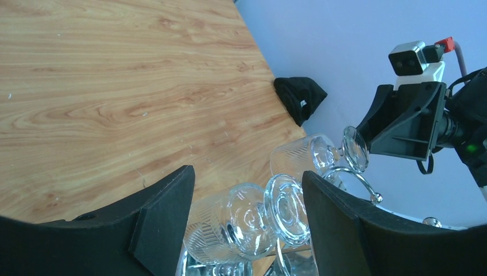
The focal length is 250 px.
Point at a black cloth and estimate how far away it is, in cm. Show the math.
Pixel: (301, 95)
Edges: (281, 77), (314, 111)
Span in pixels = √((314 − 281)² + (111 − 77)²) = 47 px
Physical span ≈ 15.2 cm
Distance from the camera = focal length × physical span / span in pixels = 250 × 15.2 / 47 = 80.9 cm
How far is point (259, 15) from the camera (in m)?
0.875
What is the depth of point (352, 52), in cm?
75.8
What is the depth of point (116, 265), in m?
0.064
